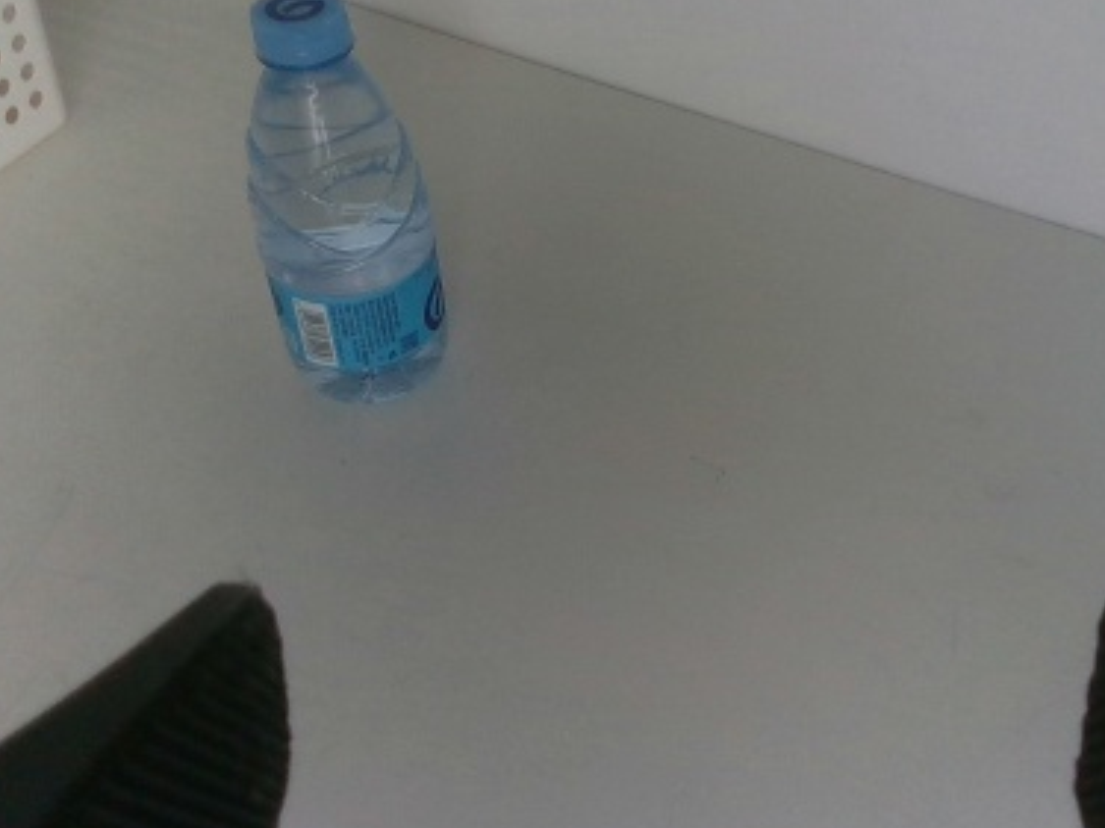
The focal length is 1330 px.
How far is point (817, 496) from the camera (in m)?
0.51
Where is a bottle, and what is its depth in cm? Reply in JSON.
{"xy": [334, 184], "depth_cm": 46.4}
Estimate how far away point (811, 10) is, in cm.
60.9
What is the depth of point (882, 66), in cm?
61.0
